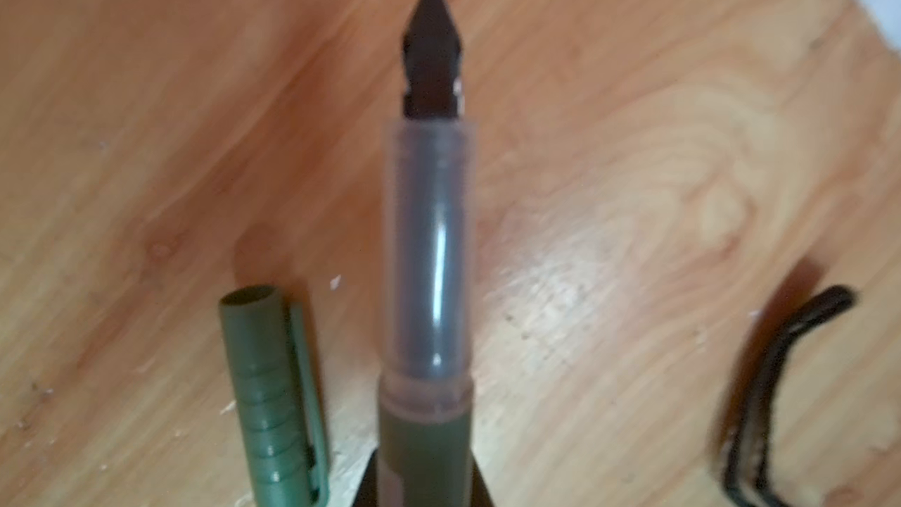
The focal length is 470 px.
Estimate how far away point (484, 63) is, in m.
0.105
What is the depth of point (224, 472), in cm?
11.8
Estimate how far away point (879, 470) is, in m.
0.128
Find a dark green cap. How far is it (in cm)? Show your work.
Location: (277, 425)
Edges: (240, 424), (320, 408)
Size in the image = √((320 - 240)² + (424 - 408)²) = 82 px
Actual size ≈ 1.8 cm
Depth = focal length · actual size / size in the image = 470 · 1.8 / 82 = 10.3 cm
